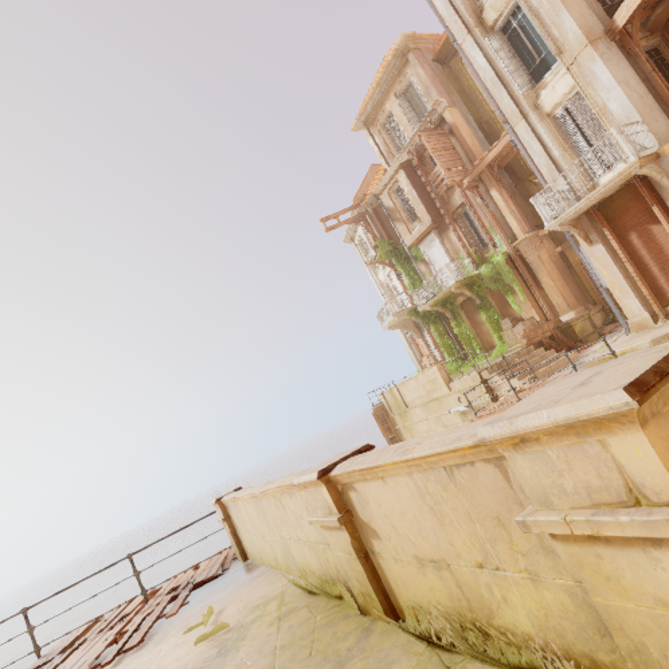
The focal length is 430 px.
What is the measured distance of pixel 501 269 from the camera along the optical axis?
2217cm

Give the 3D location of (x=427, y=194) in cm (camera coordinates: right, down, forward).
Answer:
(538, -805, 2533)

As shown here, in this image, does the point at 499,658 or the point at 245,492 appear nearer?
the point at 499,658

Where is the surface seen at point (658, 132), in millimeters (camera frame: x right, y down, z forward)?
(9196, -5700, 12618)

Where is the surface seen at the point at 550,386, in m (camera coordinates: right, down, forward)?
(0.90, 0.22, 1.81)

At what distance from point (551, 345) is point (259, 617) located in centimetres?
1830

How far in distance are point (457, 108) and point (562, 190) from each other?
10.2 metres

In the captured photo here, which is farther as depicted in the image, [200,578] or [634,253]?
[634,253]

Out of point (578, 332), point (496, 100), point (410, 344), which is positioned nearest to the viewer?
point (496, 100)

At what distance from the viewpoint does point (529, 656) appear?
1918 millimetres

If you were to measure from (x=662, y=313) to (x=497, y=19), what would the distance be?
1147 cm

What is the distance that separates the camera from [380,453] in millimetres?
2632

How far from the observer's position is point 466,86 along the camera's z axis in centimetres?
2333

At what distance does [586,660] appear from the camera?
5.63 feet

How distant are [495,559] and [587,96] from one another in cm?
1618

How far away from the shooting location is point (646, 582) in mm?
1314

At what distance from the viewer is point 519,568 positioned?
1.87 meters

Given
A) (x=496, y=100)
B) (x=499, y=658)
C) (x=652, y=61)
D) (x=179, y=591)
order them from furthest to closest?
1. (x=496, y=100)
2. (x=652, y=61)
3. (x=179, y=591)
4. (x=499, y=658)

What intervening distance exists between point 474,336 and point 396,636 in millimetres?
23918

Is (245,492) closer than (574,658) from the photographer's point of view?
No

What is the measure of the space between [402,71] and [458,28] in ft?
26.8

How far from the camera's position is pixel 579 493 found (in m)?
1.42

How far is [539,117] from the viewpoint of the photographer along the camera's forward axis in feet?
50.3
